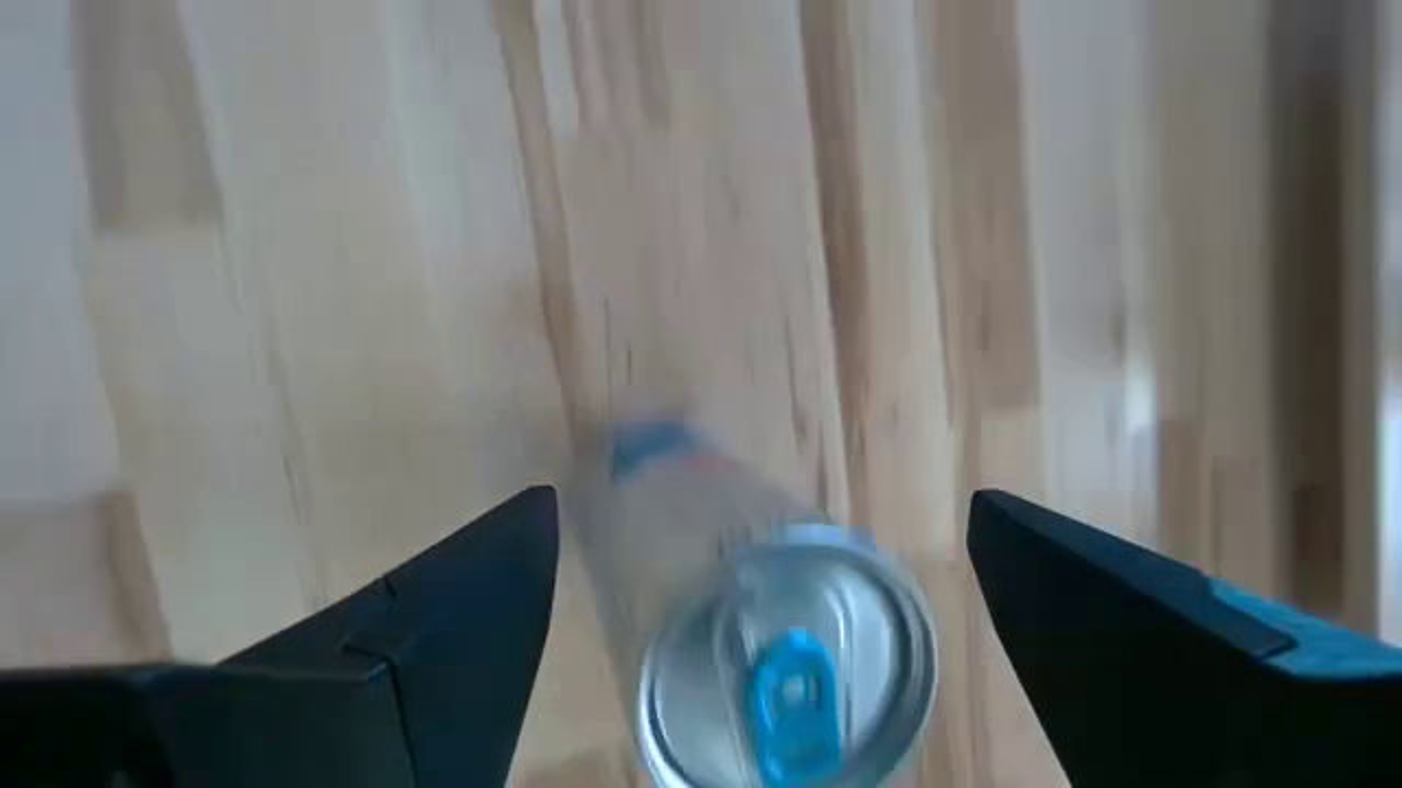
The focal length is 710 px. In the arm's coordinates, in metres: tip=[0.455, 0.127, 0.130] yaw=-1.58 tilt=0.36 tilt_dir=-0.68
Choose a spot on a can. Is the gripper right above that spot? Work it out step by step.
Can: at (761, 613)
Where the gripper would land: (652, 421)
Error right in the image: about -0.001 m
Error up in the image: about -0.018 m
Image right, in the arm's axes = (cos(yaw), sin(yaw)) = (cos(-1.58), sin(-1.58)) = (-0.009, -1.000)
Image up, in the arm's axes = (-sin(yaw), cos(yaw)) = (1.000, -0.009)
Move = error right * image right + error up * image up = -0.001 * (-0.009, -1.000) + (-0.018) * (1.000, -0.009) = (-0.018, 0.001) m
Target = tip + move = (0.455, 0.127) + (-0.018, 0.001) = (0.437, 0.128) m
Distance to move = sqrt((-0.018)^2 + 0.001^2) = 0.018 m
Lined up (within 0.02 m)? 0.018 < 0.02, so yes
